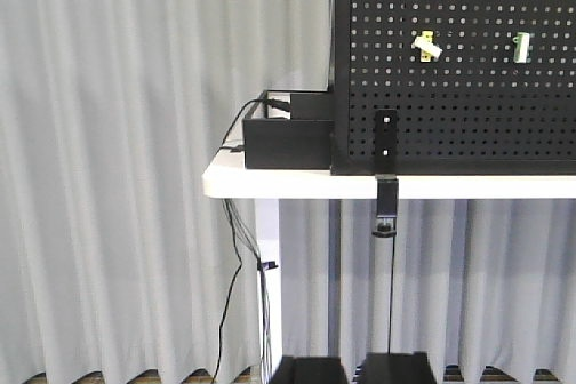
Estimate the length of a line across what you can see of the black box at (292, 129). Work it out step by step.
Actual size ≈ 12.8 cm
Edge pixels: (242, 129), (332, 129)
Apparent size = 332 − 242 = 90 px
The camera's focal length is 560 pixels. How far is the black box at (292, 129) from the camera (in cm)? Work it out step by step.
Distance = focal length × actual size / apparent size = 560 × 12.8 / 90 = 79.6 cm
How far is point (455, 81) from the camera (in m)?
0.774
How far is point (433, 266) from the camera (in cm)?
162.5
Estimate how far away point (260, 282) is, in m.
1.113
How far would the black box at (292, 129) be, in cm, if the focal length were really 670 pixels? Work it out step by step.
Distance = focal length × actual size / apparent size = 670 × 12.8 / 90 = 95.3 cm
